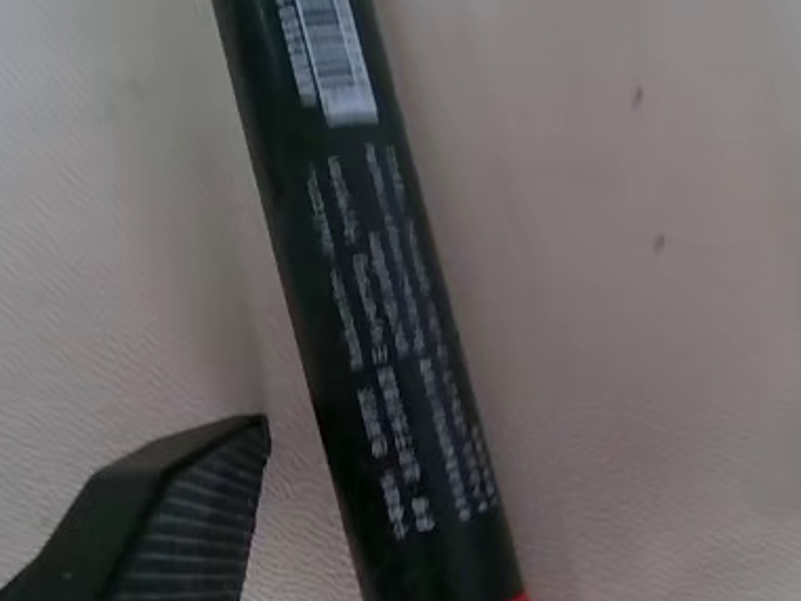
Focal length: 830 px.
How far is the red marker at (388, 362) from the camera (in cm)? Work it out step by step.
Actual size ≈ 1.7 cm
Opposite edges: (308, 382), (459, 345)
Apparent size = √((459 - 308)² + (382 - 345)²) = 155 px
Distance = focal length × actual size / apparent size = 830 × 1.7 / 155 = 9.1 cm
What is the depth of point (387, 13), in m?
0.101
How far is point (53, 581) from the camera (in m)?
0.061
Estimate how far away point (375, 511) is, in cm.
8.8
